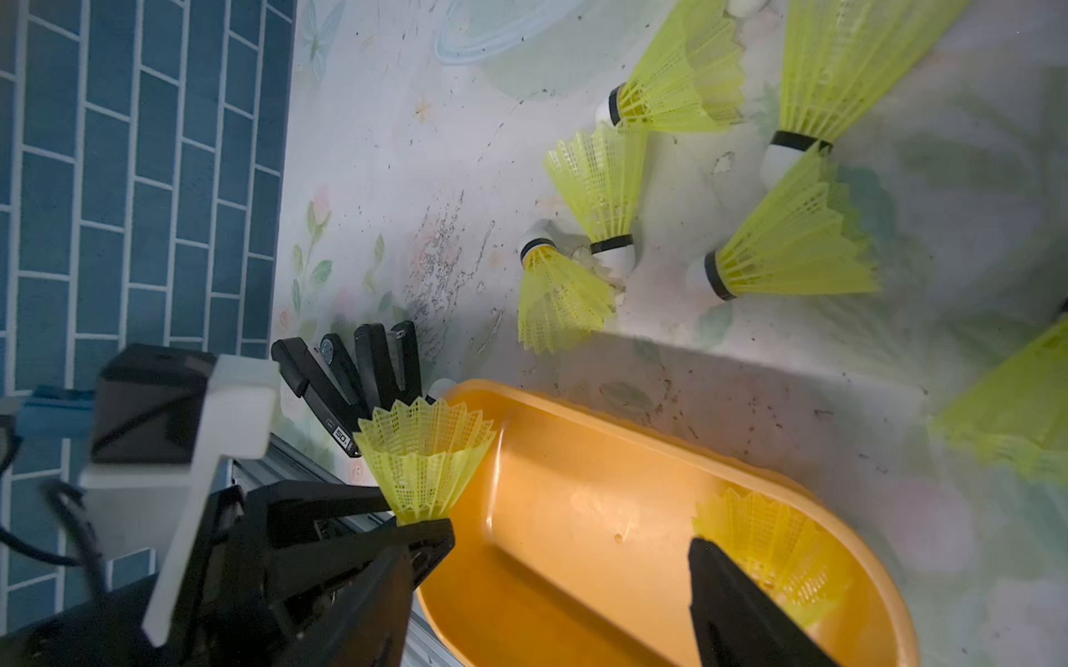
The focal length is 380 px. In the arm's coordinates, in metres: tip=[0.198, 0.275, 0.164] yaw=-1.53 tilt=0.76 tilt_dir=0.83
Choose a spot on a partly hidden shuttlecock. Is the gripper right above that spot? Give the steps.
Partly hidden shuttlecock: at (791, 557)
Where the gripper would land: (686, 445)
Offset right in the image ≈ 0.051 m
Offset up in the image ≈ -0.044 m
Image right, in the arm's axes = (cos(yaw), sin(yaw)) = (cos(-1.53), sin(-1.53)) = (0.041, -0.999)
Image up, in the arm's axes = (-sin(yaw), cos(yaw)) = (0.999, 0.041)
Move = offset right · image right + offset up · image up = 0.051 · (0.041, -0.999) + (-0.044) · (0.999, 0.041) = (-0.042, -0.053) m
New position = tip + move = (0.198, 0.275) + (-0.042, -0.053) = (0.156, 0.222) m
Distance to move = √((-0.042)² + (-0.053)²) = 0.068 m
Lined up (within 0.02 m)? 0.068 ≥ 0.02, so no
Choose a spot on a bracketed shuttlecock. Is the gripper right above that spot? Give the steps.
Bracketed shuttlecock: at (680, 93)
Where the gripper would land: (686, 445)
Offset right in the image ≈ 0.010 m
Offset up in the image ≈ 0.173 m
Image right, in the arm's axes = (cos(yaw), sin(yaw)) = (cos(-1.53), sin(-1.53)) = (0.041, -0.999)
Image up, in the arm's axes = (-sin(yaw), cos(yaw)) = (0.999, 0.041)
Move = offset right · image right + offset up · image up = 0.010 · (0.041, -0.999) + 0.173 · (0.999, 0.041) = (0.173, -0.003) m
New position = tip + move = (0.198, 0.275) + (0.173, -0.003) = (0.371, 0.272) m
Distance to move = √(0.173² + (-0.003)²) = 0.173 m
Lined up (within 0.02 m)? 0.173 ≥ 0.02, so no
